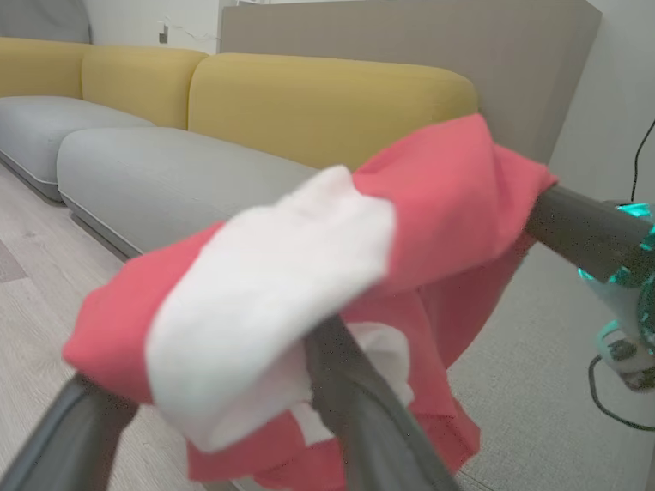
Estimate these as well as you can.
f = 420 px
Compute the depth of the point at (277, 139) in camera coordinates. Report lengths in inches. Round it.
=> Approximately 61 inches.
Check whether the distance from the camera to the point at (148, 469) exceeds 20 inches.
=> Yes.
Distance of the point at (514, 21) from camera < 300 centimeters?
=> Yes.
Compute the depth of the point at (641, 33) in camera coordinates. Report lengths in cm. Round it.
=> Approximately 137 centimeters.
